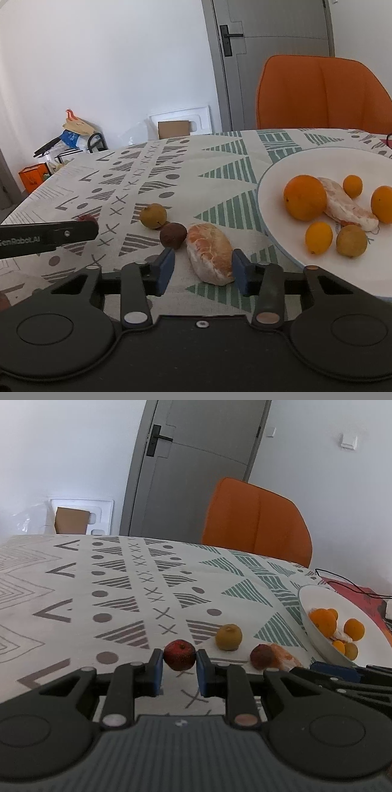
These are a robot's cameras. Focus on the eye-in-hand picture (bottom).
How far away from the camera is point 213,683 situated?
9.6 cm

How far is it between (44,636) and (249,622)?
226 mm

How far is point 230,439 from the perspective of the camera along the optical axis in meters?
1.351

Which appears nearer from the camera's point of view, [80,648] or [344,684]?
[344,684]

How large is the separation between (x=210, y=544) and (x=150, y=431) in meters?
1.119

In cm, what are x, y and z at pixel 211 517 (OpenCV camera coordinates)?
(4.5, -22.2, 61.4)

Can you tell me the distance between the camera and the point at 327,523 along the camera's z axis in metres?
0.962

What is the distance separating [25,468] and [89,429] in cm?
50.5

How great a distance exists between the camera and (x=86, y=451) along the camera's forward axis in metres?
1.110

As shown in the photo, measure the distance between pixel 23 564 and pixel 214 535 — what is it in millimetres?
500

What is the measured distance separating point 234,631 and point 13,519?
5.475 feet

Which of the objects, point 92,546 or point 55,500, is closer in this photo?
point 92,546

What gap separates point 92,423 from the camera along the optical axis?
1.000 metres

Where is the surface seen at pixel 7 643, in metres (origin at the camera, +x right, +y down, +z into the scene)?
(-0.163, 0.041, 0.141)

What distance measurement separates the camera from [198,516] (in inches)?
64.71

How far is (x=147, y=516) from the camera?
59.68 inches

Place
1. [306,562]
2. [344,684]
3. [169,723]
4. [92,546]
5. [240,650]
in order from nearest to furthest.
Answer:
1. [169,723]
2. [344,684]
3. [240,650]
4. [92,546]
5. [306,562]

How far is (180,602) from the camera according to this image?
26.0cm

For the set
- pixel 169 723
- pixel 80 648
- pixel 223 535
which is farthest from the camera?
pixel 223 535

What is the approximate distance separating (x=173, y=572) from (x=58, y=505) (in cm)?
140.2

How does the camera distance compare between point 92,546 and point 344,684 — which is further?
point 92,546

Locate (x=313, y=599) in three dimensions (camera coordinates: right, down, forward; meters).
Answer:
(0.192, 0.005, 0.331)

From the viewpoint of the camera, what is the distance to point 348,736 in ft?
0.144
